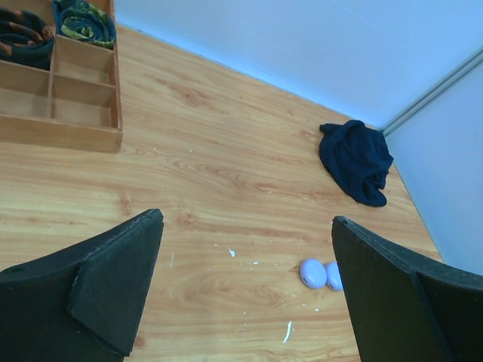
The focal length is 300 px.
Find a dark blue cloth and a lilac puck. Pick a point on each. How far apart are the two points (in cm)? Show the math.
Dark blue cloth: at (355, 154), depth ~ 68.2 cm
Lilac puck: at (312, 271), depth ~ 47.9 cm
Gap in the image plane ~ 25.5 cm
Depth gap = 68.2 - 47.9 = 20.3 cm
Distance = sqrt(gap in the image plane**2 + depth gap**2) = sqrt(25.5**2 + 20.3**2) = 32.6 cm
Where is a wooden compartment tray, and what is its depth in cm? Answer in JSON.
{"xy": [66, 105], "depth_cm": 43.0}
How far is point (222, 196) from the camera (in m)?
0.495
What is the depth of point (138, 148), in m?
0.461
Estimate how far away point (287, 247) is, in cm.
50.8
